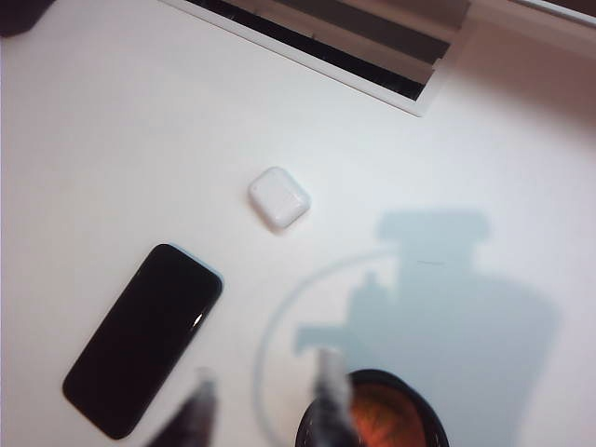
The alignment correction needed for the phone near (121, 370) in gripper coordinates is 0.158 metres left and 0.230 metres down.
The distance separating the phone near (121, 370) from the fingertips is 0.337 metres.
